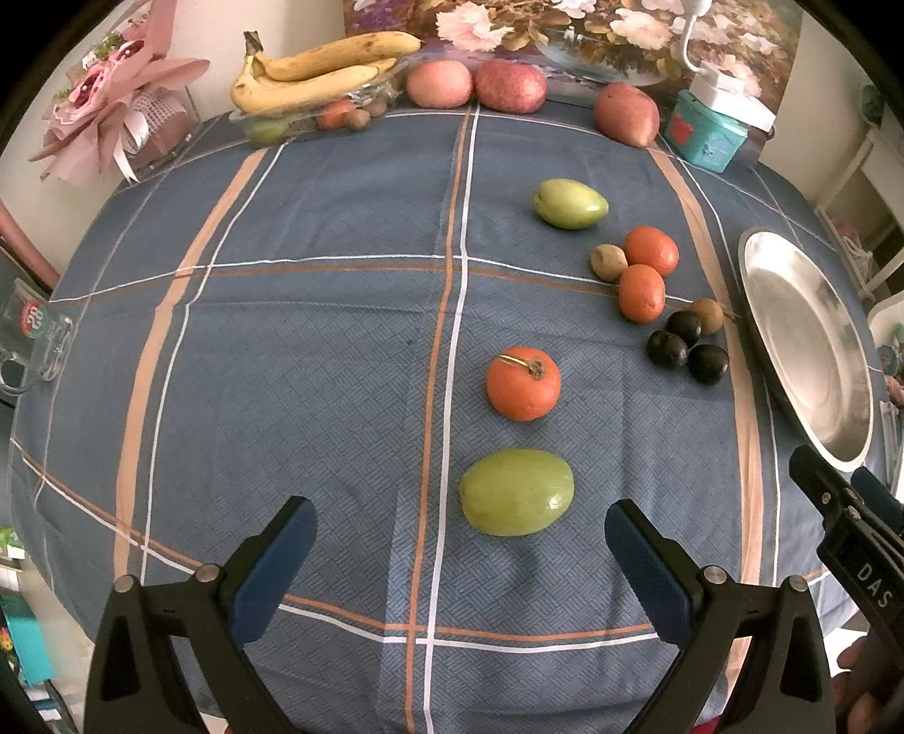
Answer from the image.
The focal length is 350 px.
A grasp on the green fruit at (516,490) requires a jaw opening of about 0.05 metres.
The range from the camera to the green fruit at (516,490) is 0.14 metres.
